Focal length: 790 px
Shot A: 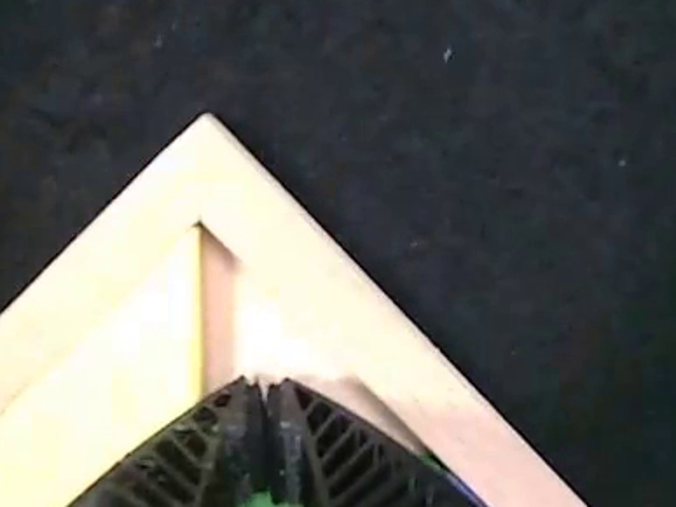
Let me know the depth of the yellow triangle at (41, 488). Approx. 12.2 centimetres
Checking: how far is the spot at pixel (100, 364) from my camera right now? Approx. 11.8 centimetres
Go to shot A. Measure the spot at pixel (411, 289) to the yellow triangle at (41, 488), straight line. Approx. 6.6 centimetres
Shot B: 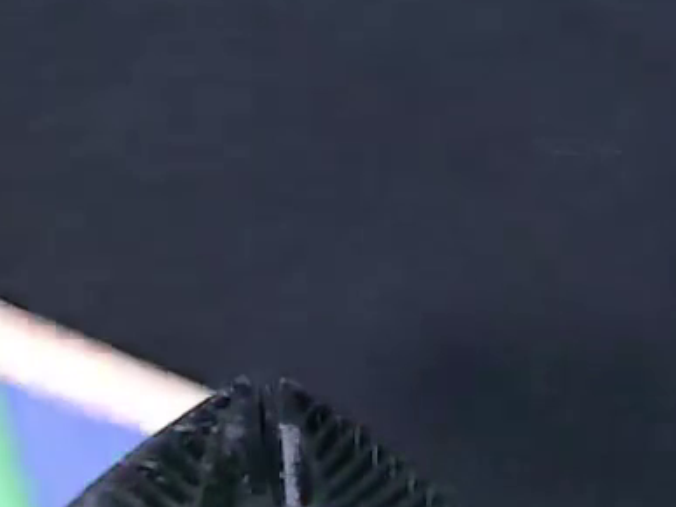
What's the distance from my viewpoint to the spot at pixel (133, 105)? Approx. 18.3 centimetres
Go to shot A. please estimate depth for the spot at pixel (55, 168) Approx. 11.2 centimetres
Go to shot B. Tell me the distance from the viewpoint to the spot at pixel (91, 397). Approx. 17.6 centimetres
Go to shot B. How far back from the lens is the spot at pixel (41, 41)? Approx. 18.1 centimetres
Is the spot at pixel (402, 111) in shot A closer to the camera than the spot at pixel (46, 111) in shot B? Yep
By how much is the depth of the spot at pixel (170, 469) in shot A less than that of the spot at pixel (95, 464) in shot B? 7.1 centimetres
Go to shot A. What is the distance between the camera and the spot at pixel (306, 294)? Approx. 11.8 centimetres
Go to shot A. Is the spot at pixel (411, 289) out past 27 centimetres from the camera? Nope
